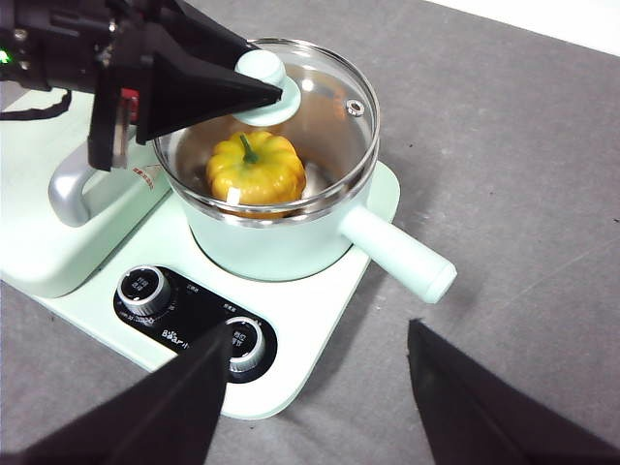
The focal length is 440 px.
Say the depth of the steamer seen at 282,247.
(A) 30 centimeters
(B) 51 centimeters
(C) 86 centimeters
(A) 30 centimeters
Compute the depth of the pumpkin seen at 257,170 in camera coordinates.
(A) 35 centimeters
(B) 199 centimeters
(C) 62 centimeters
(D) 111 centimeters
(A) 35 centimeters
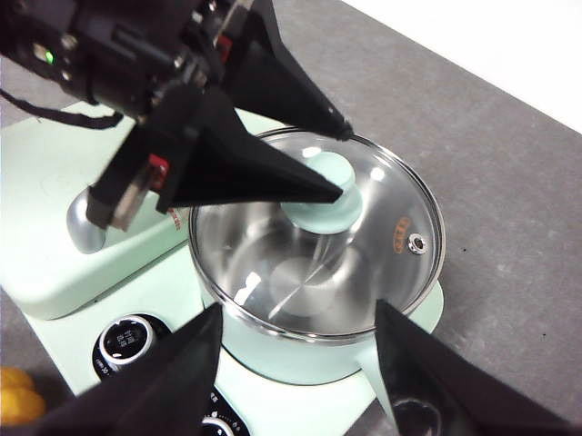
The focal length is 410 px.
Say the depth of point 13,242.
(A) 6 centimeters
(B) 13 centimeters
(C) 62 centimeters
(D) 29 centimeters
(D) 29 centimeters
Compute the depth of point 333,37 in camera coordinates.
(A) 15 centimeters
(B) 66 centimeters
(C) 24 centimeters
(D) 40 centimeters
(B) 66 centimeters
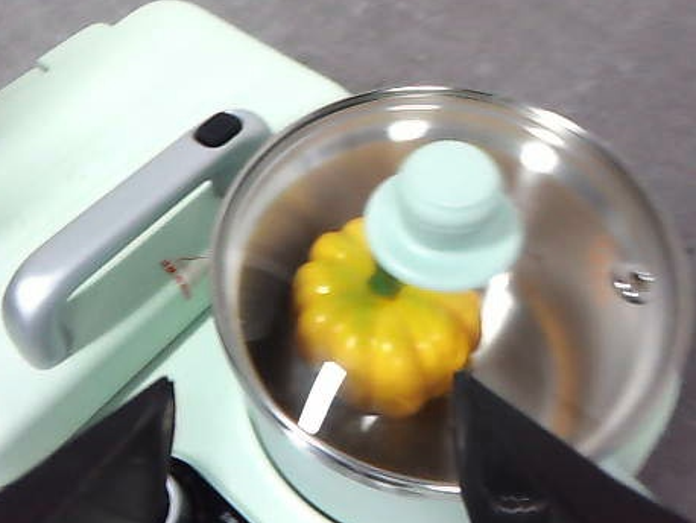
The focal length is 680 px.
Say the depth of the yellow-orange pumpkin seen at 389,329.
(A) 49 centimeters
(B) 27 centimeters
(B) 27 centimeters
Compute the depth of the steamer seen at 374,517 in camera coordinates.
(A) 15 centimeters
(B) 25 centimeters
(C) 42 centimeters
(B) 25 centimeters
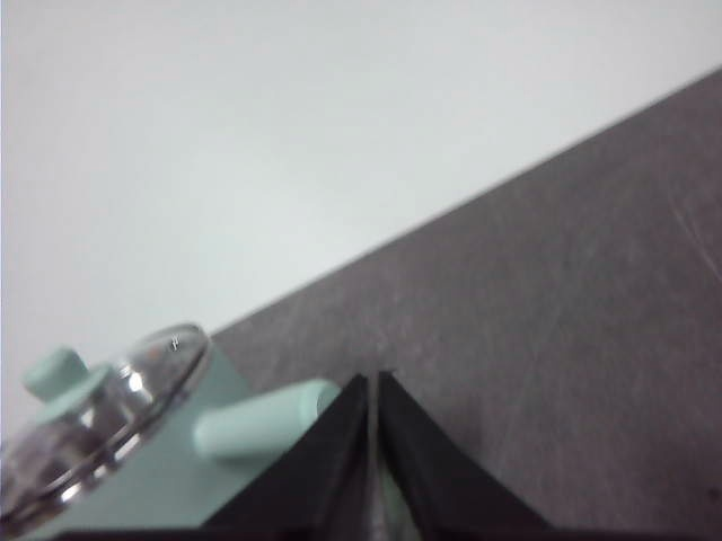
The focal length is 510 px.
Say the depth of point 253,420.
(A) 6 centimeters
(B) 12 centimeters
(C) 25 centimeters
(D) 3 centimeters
(C) 25 centimeters
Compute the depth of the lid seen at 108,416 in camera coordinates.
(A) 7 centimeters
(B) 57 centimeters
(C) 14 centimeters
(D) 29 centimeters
(D) 29 centimeters
